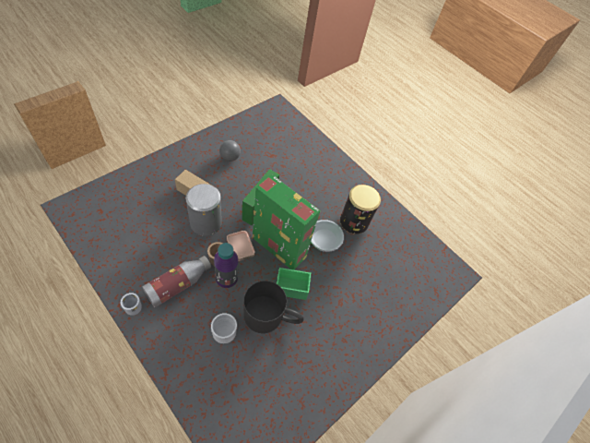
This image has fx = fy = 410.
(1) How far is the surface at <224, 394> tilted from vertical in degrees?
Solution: 90
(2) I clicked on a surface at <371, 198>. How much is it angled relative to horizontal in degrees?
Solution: 0
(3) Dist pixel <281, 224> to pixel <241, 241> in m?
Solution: 0.165
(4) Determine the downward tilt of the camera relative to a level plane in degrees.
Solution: 56
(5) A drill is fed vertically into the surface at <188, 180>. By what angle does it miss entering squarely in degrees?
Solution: 1
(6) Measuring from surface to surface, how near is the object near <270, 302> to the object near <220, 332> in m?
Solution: 0.021
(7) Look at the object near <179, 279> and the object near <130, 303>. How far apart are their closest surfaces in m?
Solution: 0.016
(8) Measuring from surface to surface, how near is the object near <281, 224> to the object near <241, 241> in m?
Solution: 0.009
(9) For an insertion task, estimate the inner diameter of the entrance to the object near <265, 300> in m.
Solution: 0.084
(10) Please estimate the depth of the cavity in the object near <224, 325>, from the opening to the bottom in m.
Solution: 0.036
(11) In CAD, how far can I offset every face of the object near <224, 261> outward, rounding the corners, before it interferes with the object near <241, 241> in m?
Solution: 0.022
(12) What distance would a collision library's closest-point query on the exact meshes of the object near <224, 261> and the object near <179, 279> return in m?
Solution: 0.012
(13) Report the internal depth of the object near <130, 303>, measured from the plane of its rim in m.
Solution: 0.032
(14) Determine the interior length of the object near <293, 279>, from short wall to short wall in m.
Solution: 0.065
